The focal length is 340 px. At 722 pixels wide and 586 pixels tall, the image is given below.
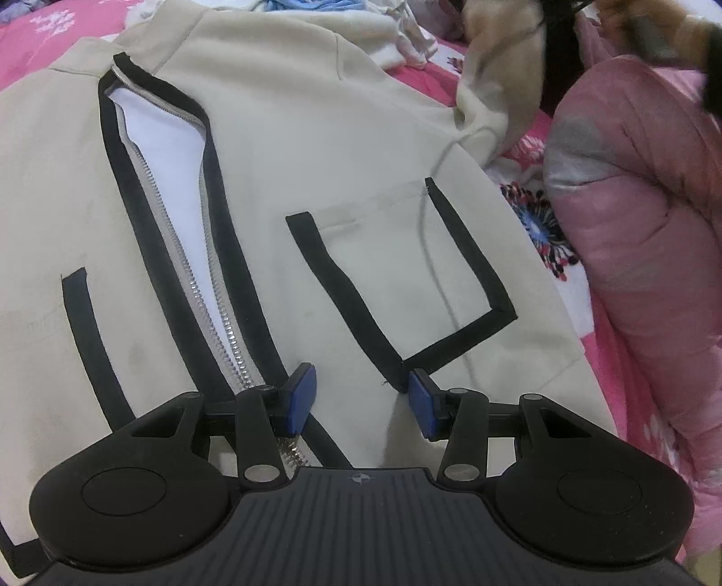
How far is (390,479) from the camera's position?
2.45 inches

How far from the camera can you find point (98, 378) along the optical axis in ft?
0.417

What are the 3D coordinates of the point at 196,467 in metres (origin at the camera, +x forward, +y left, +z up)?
(0.059, 0.036, -0.035)

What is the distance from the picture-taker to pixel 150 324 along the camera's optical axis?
148 mm

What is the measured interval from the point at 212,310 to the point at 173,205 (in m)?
0.078

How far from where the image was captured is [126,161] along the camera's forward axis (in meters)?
0.177

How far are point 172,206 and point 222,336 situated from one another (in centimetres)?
9.3

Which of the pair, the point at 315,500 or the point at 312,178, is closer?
the point at 315,500

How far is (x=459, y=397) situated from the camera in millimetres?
99

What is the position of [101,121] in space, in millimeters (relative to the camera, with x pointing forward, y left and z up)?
(181, 212, 145)

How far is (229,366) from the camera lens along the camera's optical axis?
15.4 cm

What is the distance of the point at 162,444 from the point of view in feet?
0.210

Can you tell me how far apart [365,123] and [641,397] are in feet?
1.351

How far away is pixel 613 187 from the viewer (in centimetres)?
23.8

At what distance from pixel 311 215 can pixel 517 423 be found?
0.535ft

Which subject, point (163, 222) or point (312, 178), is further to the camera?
point (312, 178)

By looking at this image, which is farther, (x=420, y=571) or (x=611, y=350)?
(x=611, y=350)
